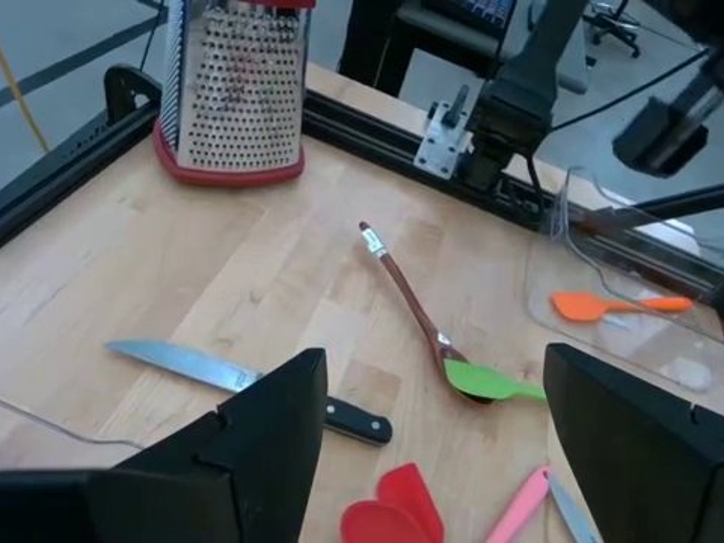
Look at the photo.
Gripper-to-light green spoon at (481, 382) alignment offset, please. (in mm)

right by 71 mm, down by 176 mm

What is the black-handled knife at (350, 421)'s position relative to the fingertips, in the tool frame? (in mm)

left by 39 mm, down by 173 mm, forward by 213 mm

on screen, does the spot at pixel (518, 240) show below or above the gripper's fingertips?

above

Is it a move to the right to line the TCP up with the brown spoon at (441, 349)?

yep

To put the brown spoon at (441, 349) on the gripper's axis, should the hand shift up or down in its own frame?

down

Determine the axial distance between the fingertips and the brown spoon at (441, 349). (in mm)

300 mm

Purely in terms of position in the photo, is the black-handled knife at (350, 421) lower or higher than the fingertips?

lower

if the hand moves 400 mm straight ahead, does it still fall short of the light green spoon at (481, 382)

nope

